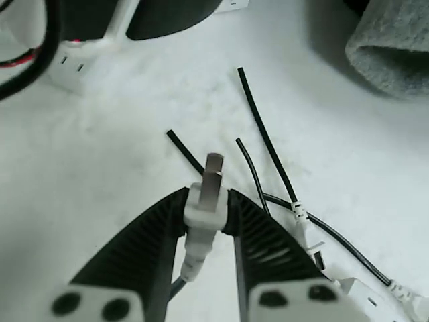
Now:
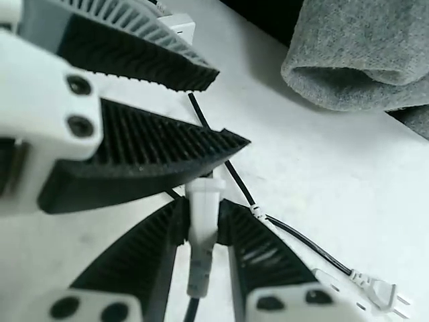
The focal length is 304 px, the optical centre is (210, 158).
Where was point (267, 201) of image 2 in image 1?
[310, 198]
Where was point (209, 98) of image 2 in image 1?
[259, 73]
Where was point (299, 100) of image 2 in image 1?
[361, 82]
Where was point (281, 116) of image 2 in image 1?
[337, 99]
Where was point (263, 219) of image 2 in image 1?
[304, 218]
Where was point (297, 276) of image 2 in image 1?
on the gripper
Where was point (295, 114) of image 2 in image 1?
[354, 98]
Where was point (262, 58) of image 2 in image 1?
[324, 27]
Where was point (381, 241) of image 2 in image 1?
out of view
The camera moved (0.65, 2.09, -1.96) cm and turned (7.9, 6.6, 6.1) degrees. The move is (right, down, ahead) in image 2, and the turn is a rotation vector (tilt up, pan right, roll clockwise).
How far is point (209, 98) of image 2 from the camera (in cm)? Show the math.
Match in image 1: (259, 73)
Lens distortion: small
Without the rotation = (259, 73) rotated by (-7.9, -6.6, -6.1) degrees = (216, 115)
Parallax in y = 115 - 98 = 17 px
Pixels from centre = 115 - 158 = -43 px
Depth = (focal length · move down - pixels from centre · move ahead) / parallax = (304 · 2.09 - (-43) · (-1.96)) / 17 = (635.36 - 84.28) / 17 = 551.08 / 17 = 32.4 cm
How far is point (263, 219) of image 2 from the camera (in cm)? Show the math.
Match in image 1: (304, 218)
Lens distortion: small
Without the rotation = (304, 218) rotated by (-7.9, -6.6, -6.1) degrees = (277, 252)
Parallax in y = 252 - 219 = 33 px
Pixels from centre = 252 - 158 = 94 px
Depth = (focal length · move down - pixels from centre · move ahead) / parallax = (304 · 2.09 - 94 · (-1.96)) / 33 = (635.36 - (-184.24)) / 33 = 819.6 / 33 = 24.8 cm
